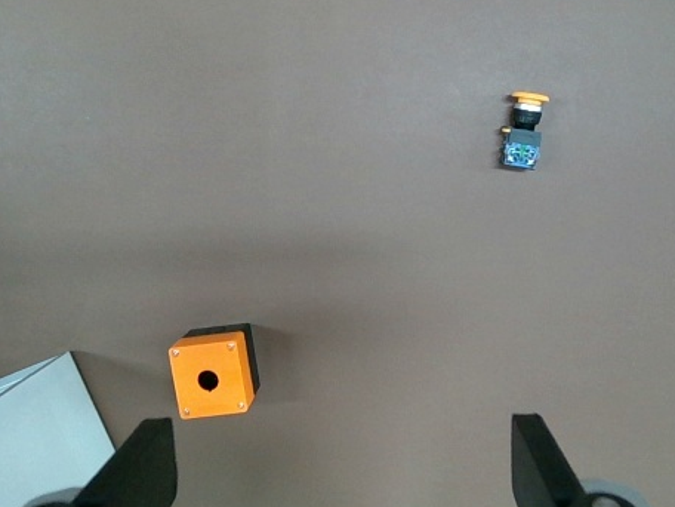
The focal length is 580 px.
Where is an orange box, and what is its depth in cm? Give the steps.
Location: (215, 371)
Edge pixels: (172, 377), (255, 366)
Span in the image = sqrt((255 - 172)**2 + (377 - 366)**2) = 84 px
Actual span ~ 8.6 cm
Distance = focal length * actual span / span in the image = 580 * 8.6 / 84 = 59.4 cm
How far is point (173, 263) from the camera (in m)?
0.64
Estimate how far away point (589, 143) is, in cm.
61.8
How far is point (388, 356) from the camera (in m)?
0.65
